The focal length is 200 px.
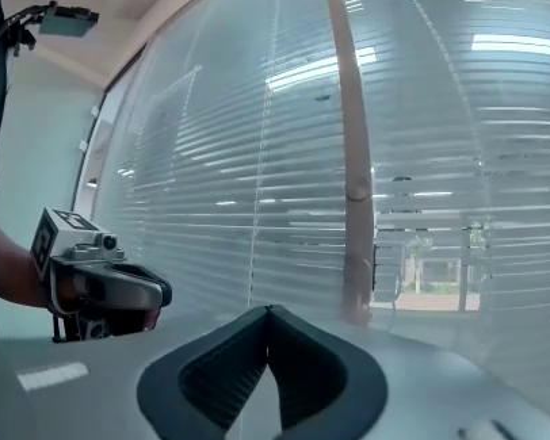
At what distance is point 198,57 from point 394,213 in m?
0.730

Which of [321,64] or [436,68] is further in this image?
[321,64]

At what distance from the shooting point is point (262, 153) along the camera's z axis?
14.04 inches

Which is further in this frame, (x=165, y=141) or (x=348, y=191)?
(x=165, y=141)

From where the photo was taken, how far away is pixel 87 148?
1245mm

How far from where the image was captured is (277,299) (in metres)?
0.303

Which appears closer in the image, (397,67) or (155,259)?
(397,67)

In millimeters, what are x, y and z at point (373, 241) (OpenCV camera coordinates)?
(116, 26, 228)

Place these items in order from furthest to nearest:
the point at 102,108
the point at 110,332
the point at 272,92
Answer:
the point at 102,108 → the point at 272,92 → the point at 110,332

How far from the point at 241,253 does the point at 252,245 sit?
26 mm

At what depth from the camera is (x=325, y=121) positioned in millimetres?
296

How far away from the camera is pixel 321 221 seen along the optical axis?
283mm

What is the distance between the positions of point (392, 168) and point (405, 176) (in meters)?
0.020

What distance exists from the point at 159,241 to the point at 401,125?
21.47 inches

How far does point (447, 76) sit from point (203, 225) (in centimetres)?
48.5

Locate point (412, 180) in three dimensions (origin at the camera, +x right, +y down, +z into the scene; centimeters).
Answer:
(16.7, -4.6, 21.8)

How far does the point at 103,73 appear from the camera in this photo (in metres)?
1.230

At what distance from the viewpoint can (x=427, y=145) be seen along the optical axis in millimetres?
211

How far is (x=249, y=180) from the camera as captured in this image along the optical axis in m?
0.362

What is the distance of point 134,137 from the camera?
656mm

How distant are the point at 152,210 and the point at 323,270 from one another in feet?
1.538

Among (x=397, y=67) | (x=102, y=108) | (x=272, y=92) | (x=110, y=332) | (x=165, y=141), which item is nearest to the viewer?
(x=110, y=332)

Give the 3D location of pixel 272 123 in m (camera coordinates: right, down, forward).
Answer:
(-0.004, -0.176, 0.353)
